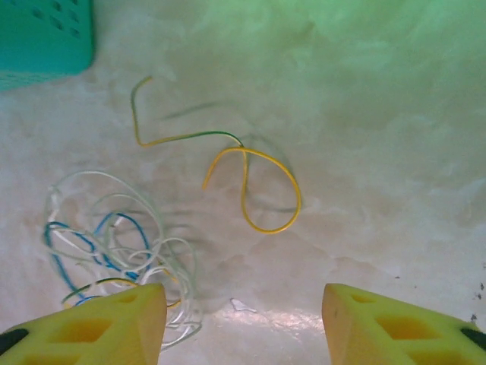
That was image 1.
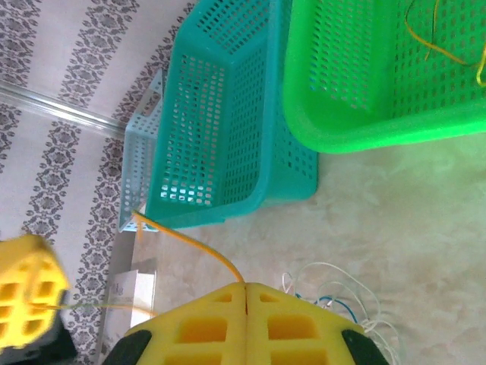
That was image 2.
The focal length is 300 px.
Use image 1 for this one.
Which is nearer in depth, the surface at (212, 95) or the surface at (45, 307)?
the surface at (212, 95)
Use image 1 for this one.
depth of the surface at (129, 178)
0.205 m
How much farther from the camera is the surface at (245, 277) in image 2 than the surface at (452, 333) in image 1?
0.324 m
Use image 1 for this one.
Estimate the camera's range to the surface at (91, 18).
0.202 m
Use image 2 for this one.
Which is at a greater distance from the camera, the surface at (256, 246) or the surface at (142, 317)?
the surface at (142, 317)
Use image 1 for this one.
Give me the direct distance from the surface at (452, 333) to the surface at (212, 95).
0.152 m
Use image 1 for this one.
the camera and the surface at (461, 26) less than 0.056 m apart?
no
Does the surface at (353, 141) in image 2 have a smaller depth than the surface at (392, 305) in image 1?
no
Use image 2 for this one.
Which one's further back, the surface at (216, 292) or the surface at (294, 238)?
the surface at (294, 238)
